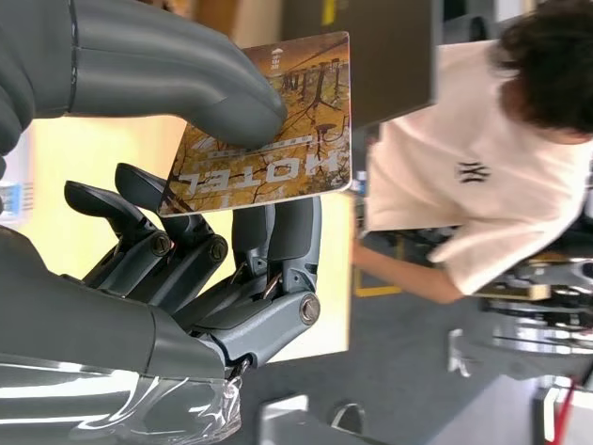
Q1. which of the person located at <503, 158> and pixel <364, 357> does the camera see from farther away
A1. pixel <364, 357>

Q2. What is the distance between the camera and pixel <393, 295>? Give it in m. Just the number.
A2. 2.58

